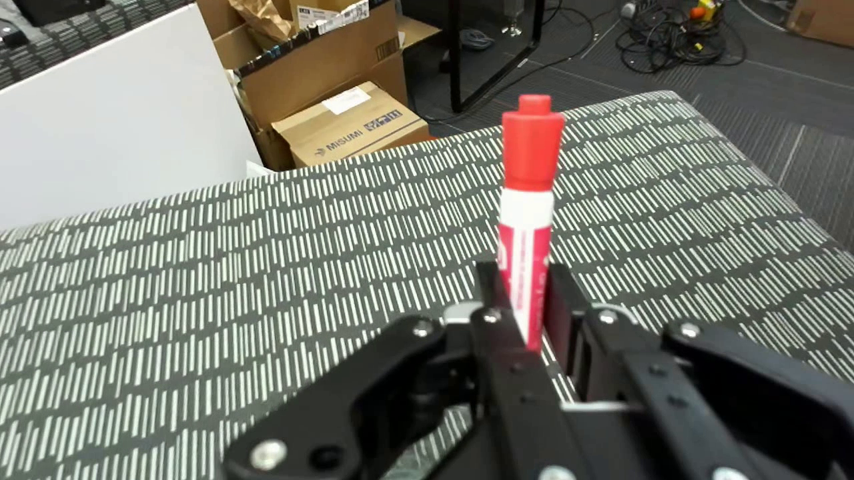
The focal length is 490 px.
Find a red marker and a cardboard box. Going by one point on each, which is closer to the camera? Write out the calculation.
Red marker: pixel (532, 124), depth ≈ 14.5 cm
Cardboard box: pixel (360, 122), depth ≈ 112.3 cm
Compare the depths: 14.5 < 112.3
Closer: red marker
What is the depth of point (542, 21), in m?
1.768
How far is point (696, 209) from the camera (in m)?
0.410
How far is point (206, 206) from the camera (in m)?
0.435
